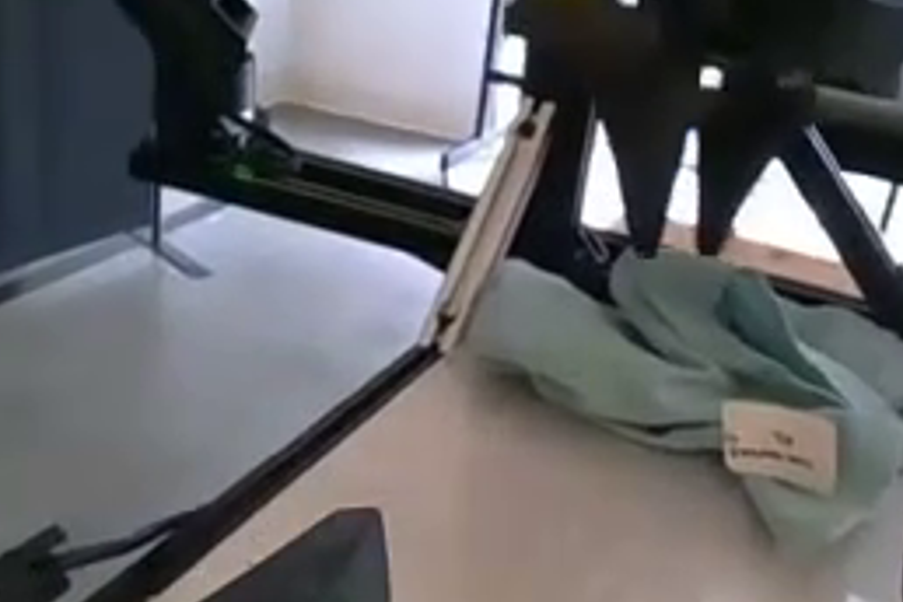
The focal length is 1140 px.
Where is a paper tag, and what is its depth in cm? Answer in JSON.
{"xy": [778, 439], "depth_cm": 46.4}
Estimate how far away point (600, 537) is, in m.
0.436
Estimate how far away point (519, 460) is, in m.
0.477
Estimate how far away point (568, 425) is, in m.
0.508
